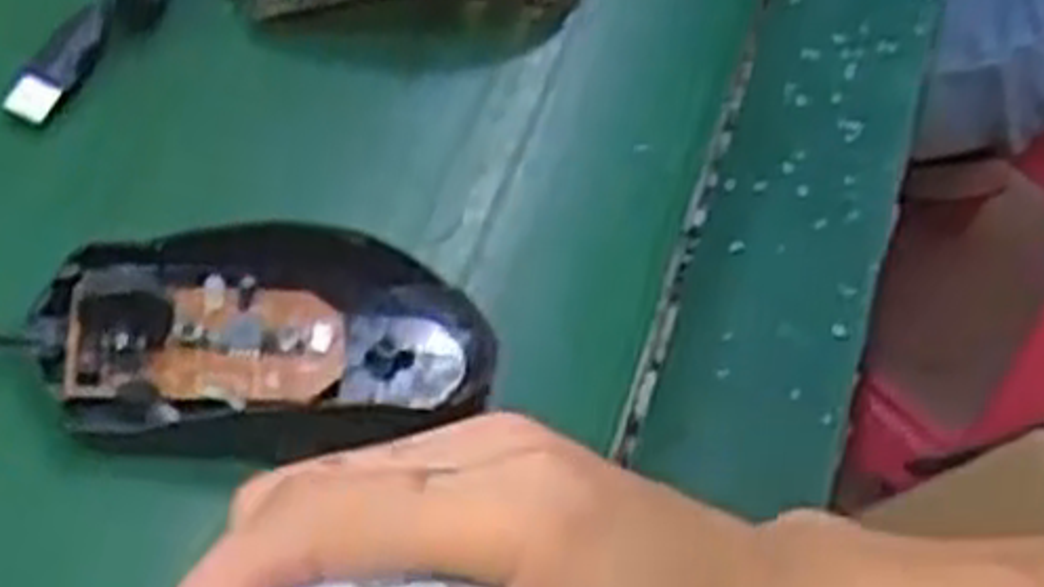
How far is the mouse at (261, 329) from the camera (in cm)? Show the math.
Endpoints: (26, 337), (497, 340)
Real span ≈ 11.8 cm
Span in pixels = sqrt((497 - 26)^2 + (340 - 337)^2) = 471 px
Focal length ≈ 1570 px
Distance from the camera = focal length * real span / span in pixels = 1570 * 11.8 / 471 = 39.3 cm
